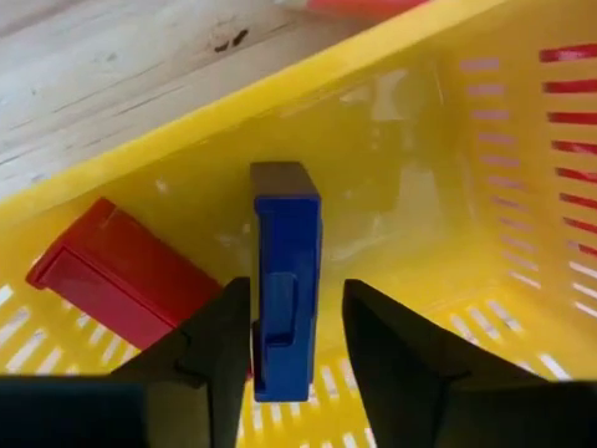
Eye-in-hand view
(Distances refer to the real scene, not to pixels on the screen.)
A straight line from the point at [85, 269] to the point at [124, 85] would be 5.6 cm long.
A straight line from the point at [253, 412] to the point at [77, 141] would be 10.8 cm long.
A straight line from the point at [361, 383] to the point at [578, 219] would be 6.8 cm long.
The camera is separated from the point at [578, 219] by 10.6 cm.
